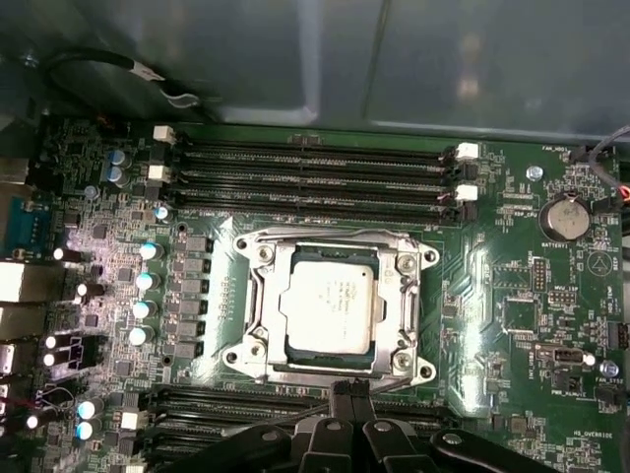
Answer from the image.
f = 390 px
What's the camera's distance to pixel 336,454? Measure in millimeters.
Around 89mm
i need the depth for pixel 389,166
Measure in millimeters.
Around 199mm
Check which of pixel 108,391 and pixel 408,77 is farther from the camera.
Pixel 108,391
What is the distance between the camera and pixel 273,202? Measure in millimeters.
Around 198mm
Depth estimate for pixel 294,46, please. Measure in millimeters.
Around 145mm
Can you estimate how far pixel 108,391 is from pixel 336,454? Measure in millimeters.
Around 149mm
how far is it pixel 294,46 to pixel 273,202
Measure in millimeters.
Around 76mm
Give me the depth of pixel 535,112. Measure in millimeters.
Around 175mm
